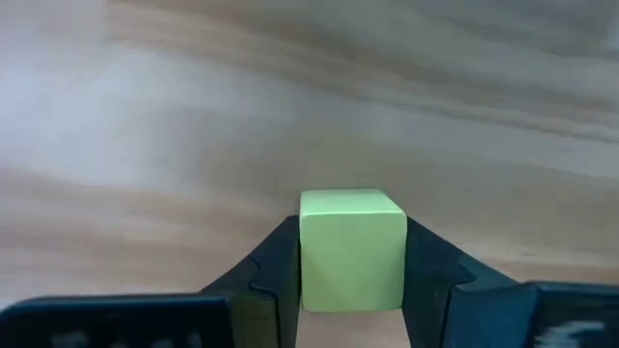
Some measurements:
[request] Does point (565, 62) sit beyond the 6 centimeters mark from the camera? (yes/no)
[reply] Yes.
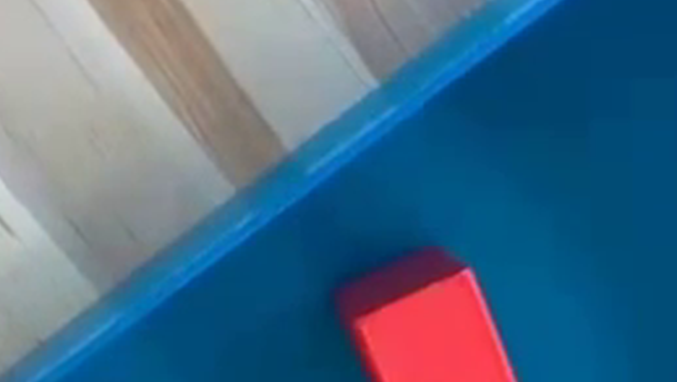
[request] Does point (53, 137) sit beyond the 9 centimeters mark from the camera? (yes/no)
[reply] Yes.
